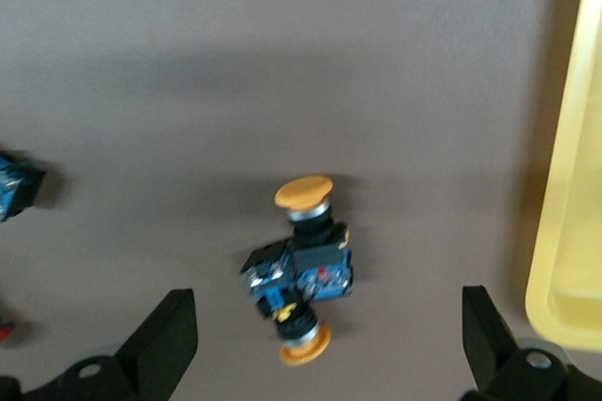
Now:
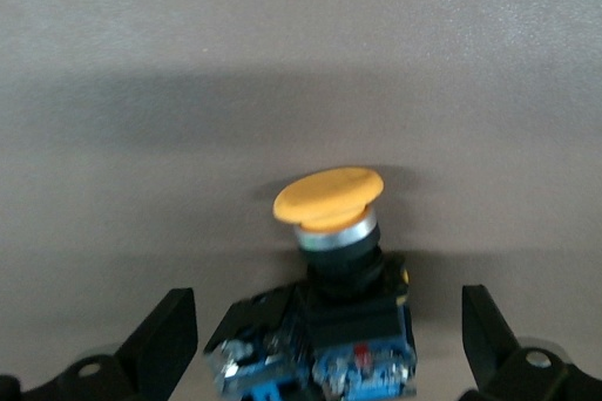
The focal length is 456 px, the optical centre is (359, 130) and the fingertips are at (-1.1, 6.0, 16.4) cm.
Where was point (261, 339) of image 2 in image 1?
[269, 266]
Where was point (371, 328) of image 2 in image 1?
[327, 259]
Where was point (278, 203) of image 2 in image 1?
[277, 197]
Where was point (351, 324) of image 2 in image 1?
[316, 257]
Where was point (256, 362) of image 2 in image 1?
[267, 278]
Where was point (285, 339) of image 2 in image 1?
[282, 266]
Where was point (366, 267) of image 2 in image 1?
[323, 228]
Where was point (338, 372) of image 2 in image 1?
[310, 282]
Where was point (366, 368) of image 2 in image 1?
[325, 280]
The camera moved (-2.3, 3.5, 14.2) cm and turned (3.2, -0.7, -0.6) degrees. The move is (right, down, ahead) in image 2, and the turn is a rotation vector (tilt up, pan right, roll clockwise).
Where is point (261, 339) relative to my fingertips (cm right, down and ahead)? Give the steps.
In image 1: (269, 266)
Lens distortion: small
Corrected for the turn = (269, 266) rotated by (-3.2, 0.7, 0.6) degrees = (272, 293)
Disparity in y = 293 - 339 = -46 px
Pixels from centre = 293 - 130 = 163 px
Depth = (focal length * move down - pixels from centre * move ahead) / disparity = (456 * 3.5 - 163 * 14.2) / (-46) = (1596 - 2314.6) / (-46) = -718.6 / (-46) = 15.6 cm
Right of the camera = (x - centre x) * depth / focal length = (261 - 359) * 15.6 / 456 = -3.4 cm
Down from the camera = (y - centre y) * depth / focal length = (339 - 130) * 15.6 / 456 = 7.2 cm
From the fingertips = (right, down, depth) - fingertips = (-3.4, 7.2, 15.6) - (-1.1, 6.0, 16.4) = (-2.3, 1.2, -0.8) cm
Between the fingers? maybe
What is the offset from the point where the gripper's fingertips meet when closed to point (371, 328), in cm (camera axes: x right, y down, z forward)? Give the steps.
In image 1: (327, 259)
Lens distortion: small
Corrected for the turn = (327, 259) rotated by (-3.2, 0.7, 0.6) degrees = (331, 287)
Disparity in y = 287 - 328 = -41 px
Pixels from centre = 287 - 130 = 157 px
Depth = (focal length * move down - pixels from centre * move ahead) / disparity = (456 * 3.5 - 157 * 14.2) / (-41) = (1596 - 2229.4) / (-41) = -633.4 / (-41) = 15.4 cm
Right of the camera = (x - centre x) * depth / focal length = (371 - 359) * 15.4 / 456 = 0.4 cm
Down from the camera = (y - centre y) * depth / focal length = (328 - 130) * 15.4 / 456 = 6.7 cm
From the fingertips = (right, down, depth) - fingertips = (0.4, 6.7, 15.4) - (-1.1, 6.0, 16.4) = (1.5, 0.7, -1.0) cm
Between the fingers? yes
